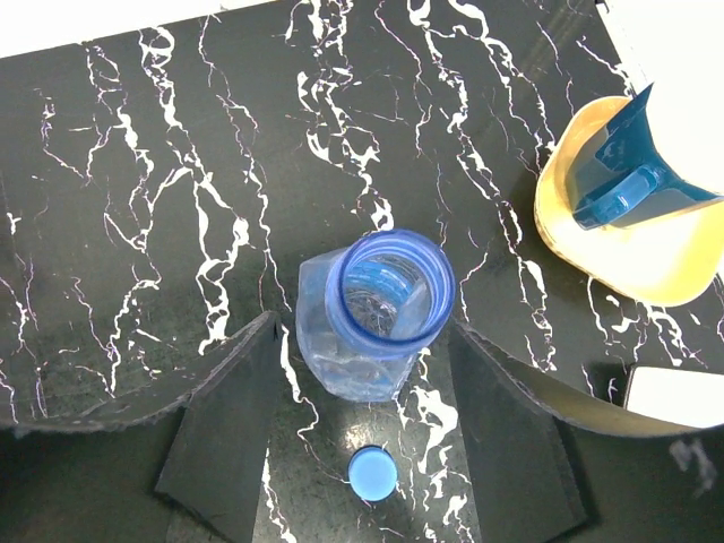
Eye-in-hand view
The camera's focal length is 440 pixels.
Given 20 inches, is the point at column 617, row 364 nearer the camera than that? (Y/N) Y
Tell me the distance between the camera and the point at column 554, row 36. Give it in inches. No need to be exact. 15 inches
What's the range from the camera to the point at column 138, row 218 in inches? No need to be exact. 13 inches
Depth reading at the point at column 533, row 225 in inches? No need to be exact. 14 inches
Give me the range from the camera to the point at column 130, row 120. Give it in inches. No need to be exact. 13 inches
